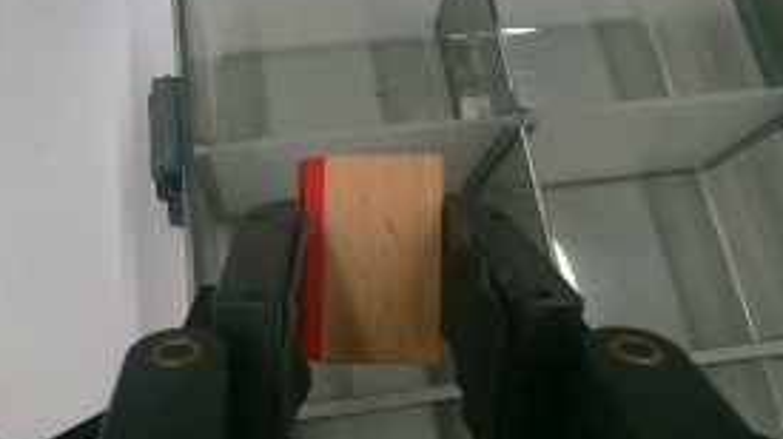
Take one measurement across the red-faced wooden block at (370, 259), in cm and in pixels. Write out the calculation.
True span ≈ 3.0 cm
Endpoints: (370, 155), (370, 363)
Apparent span = 363 − 155 = 208 px
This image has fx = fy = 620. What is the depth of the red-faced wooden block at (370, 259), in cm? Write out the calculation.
Depth = focal length × true span ÷ apparent span = 620 × 3.0 ÷ 208 = 8.9 cm
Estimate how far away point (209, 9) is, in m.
0.149
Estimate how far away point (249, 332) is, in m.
0.071
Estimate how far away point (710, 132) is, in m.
0.137
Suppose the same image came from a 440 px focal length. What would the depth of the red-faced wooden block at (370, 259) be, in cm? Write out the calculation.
Depth = focal length × true span ÷ apparent span = 440 × 3.0 ÷ 208 = 6.3 cm
